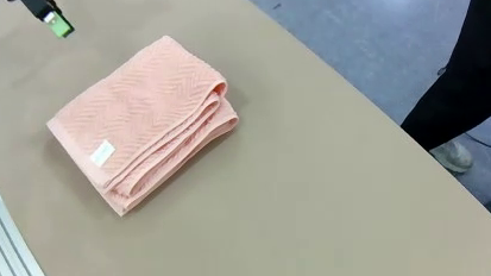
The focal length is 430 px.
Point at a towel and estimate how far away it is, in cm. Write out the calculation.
Location: (130, 131)
Edges: (82, 170), (211, 68)
Size in the image = √((211 - 82)² + (170 - 68)²) = 164 px
True size ≈ 25.4 cm
Depth = focal length × true size / size in the image = 430 × 25.4 / 164 = 66.6 cm
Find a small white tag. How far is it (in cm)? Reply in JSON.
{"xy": [101, 155], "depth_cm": 61.3}
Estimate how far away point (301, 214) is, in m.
0.648
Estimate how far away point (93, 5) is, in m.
0.799
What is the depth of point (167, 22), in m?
0.784
